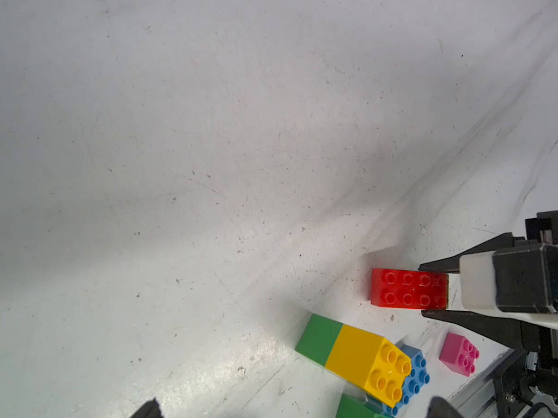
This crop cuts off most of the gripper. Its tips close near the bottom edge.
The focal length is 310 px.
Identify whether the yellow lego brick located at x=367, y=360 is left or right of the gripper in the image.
It's right for the yellow lego brick located at x=367, y=360.

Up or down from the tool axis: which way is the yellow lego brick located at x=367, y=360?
For pointing at the yellow lego brick located at x=367, y=360, the required vertical shift in gripper coordinates is down.

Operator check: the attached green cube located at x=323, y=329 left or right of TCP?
From what I can see, right.

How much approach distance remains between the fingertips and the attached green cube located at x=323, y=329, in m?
About 0.12 m along the axis.

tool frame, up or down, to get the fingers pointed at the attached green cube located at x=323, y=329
In the gripper's own frame, pointing straight at the attached green cube located at x=323, y=329 requires the gripper to move down.

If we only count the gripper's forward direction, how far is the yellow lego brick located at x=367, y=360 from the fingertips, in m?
0.08 m forward.

